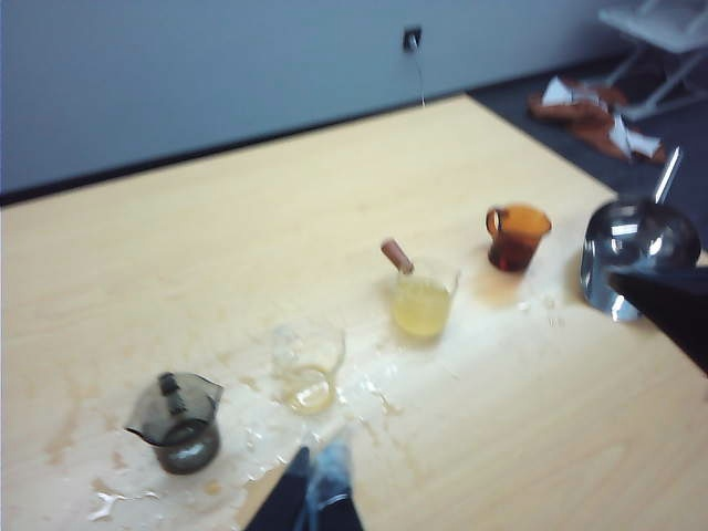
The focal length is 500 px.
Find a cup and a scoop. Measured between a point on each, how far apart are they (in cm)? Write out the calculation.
Cup: at (517, 227), depth ≈ 57.7 cm
Scoop: at (633, 235), depth ≈ 61.1 cm
Offset in the image plane ≈ 15.0 cm
Depth offset = 61.1 − 57.7 = 3.4 cm
Straight-line distance = √(offset in the image plane² + depth offset²) = √(15.0² + 3.4²) = 15.4 cm
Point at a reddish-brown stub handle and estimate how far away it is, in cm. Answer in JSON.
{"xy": [392, 249], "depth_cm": 53.3}
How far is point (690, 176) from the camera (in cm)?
231.4
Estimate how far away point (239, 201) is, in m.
0.642
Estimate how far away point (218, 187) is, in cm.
66.0
